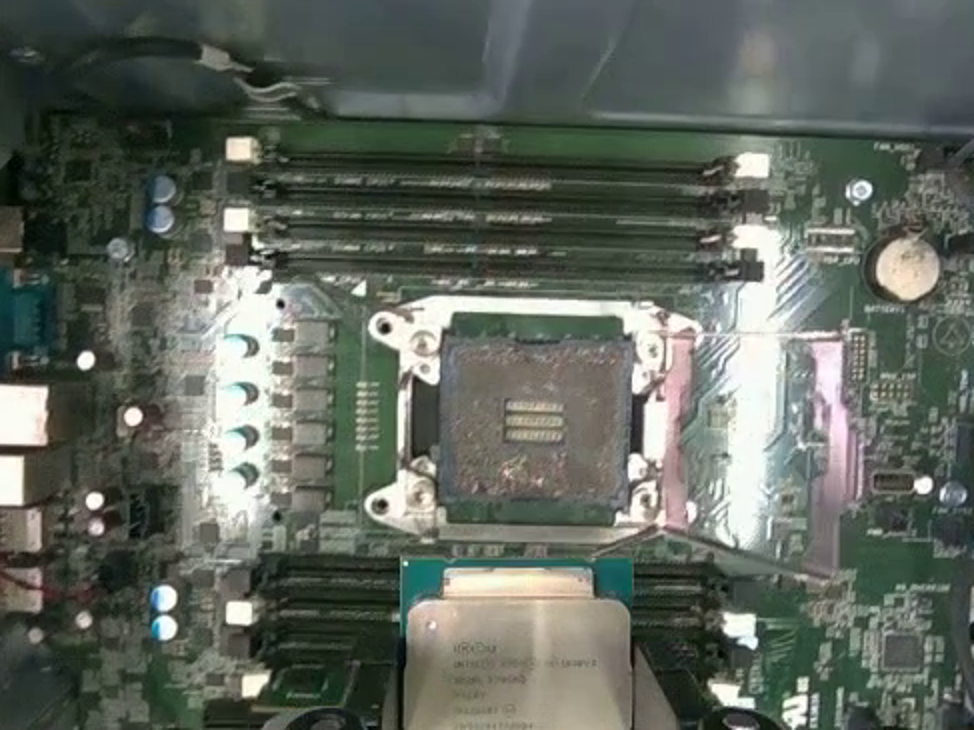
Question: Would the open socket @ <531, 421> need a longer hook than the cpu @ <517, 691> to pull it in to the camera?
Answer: Yes.

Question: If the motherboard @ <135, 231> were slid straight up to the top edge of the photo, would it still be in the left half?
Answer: Yes.

